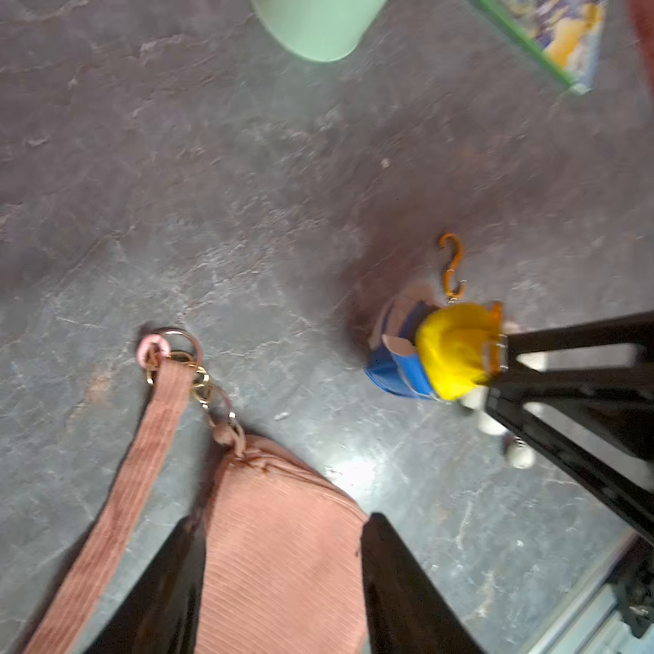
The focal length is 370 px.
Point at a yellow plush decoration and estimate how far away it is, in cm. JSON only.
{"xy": [458, 332], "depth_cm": 21.2}
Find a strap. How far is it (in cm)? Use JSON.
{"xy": [88, 577], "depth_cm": 20.9}
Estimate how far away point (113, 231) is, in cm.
23.3
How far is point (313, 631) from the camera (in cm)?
24.4
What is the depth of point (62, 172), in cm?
22.4
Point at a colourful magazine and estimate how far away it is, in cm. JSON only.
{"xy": [556, 28], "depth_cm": 39.8}
